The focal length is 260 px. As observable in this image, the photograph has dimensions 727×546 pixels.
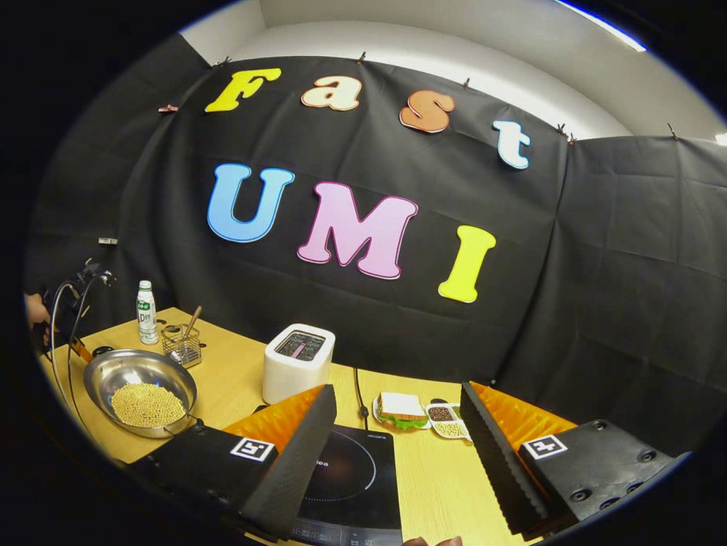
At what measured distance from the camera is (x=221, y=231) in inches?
32.37

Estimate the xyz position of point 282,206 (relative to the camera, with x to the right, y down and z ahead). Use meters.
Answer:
(-0.296, -0.266, 0.857)

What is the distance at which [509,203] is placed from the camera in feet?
2.92

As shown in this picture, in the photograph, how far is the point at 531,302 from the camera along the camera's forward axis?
0.93m

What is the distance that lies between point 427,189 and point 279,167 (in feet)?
1.83

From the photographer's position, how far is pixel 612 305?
58.2cm

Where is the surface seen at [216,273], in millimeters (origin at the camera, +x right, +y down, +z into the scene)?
(-558, 2, 849)

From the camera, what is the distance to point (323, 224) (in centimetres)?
87.4

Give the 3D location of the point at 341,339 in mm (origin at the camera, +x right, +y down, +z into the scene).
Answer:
(-85, 276, 912)

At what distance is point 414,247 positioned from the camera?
0.89 m

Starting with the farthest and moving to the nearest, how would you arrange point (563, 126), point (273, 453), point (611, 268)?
point (563, 126)
point (611, 268)
point (273, 453)

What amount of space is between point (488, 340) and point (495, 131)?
1.06m

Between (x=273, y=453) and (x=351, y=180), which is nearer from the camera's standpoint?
(x=273, y=453)

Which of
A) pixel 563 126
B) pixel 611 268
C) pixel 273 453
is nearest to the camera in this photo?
pixel 273 453

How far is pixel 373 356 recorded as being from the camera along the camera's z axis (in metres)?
0.92

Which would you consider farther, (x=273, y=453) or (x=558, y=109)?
(x=558, y=109)

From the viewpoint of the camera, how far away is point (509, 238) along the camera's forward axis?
35.46 inches

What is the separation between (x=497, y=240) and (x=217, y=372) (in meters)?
1.08

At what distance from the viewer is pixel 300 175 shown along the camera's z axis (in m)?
0.85

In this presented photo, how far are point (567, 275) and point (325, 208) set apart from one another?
1.01 m

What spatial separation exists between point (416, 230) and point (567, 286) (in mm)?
689

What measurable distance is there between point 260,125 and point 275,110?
0.317ft
